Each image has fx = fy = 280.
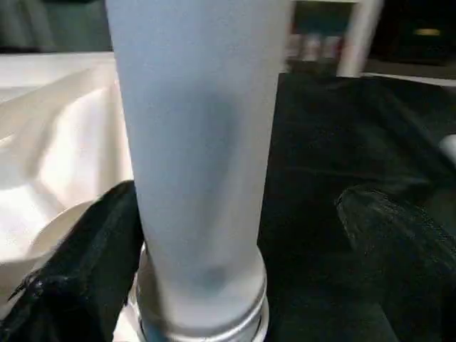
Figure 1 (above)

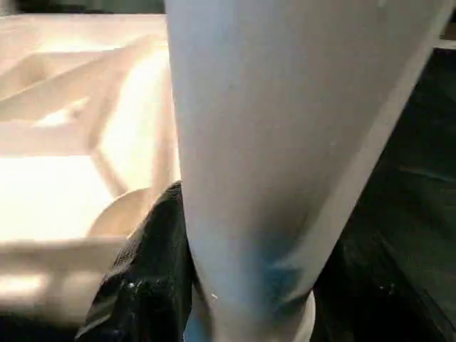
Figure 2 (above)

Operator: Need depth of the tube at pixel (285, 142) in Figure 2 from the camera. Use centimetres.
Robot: 4.8
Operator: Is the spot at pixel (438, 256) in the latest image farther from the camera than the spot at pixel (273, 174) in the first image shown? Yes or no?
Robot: no
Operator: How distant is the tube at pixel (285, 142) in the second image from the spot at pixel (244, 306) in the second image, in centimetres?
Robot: 5.3
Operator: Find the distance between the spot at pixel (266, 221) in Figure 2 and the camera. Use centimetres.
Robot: 6.0
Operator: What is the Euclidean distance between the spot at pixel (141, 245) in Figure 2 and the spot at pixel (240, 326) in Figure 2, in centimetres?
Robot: 4.1
